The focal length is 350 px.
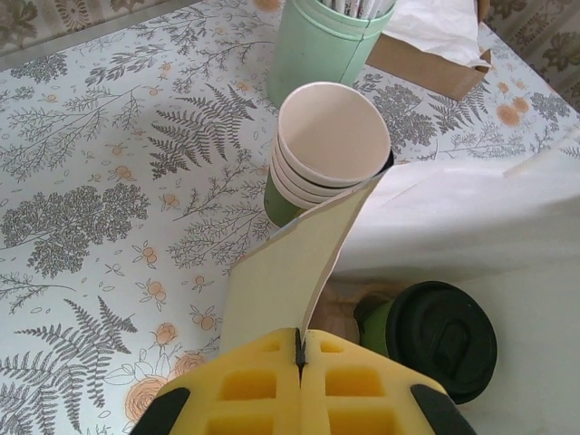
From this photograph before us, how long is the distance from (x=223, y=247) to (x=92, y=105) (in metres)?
0.22

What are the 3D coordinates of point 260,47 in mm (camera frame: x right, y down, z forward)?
(-45, -235, 485)

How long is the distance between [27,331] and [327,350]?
0.34 metres

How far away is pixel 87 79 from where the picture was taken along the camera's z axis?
0.41 meters

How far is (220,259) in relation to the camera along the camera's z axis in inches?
14.44

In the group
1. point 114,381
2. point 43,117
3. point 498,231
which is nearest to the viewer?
point 498,231

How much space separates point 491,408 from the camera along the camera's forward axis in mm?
258

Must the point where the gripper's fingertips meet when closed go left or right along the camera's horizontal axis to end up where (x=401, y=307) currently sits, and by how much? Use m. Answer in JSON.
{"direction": "right", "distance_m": 0.079}

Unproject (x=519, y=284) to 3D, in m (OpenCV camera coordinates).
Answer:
(0.165, 0.048, 0.254)

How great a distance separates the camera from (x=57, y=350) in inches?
12.03

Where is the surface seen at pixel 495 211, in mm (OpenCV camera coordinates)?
(117, -4, 203)

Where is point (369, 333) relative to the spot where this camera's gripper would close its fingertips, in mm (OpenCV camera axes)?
(62, 62, 200)

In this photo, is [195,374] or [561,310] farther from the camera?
[561,310]

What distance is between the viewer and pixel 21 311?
310 millimetres

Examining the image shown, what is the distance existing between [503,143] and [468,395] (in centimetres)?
41.9

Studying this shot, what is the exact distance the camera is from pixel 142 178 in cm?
37.9

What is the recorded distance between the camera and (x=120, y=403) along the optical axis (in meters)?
0.30

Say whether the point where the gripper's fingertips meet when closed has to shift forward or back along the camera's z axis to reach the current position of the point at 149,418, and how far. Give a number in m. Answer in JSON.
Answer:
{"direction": "back", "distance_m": 0.038}

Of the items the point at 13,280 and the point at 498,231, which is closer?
the point at 498,231

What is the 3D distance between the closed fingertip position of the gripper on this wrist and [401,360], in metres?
0.18

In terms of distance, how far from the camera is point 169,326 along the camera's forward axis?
13.10 inches

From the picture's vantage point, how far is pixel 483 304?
0.28 meters

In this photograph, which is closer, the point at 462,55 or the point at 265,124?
the point at 265,124

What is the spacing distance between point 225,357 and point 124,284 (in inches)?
11.91

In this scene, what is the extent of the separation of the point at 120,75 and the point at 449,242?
406mm

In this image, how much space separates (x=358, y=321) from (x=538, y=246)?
0.519ft

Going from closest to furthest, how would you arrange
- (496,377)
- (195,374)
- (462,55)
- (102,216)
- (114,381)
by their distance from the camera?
1. (195,374)
2. (496,377)
3. (114,381)
4. (102,216)
5. (462,55)
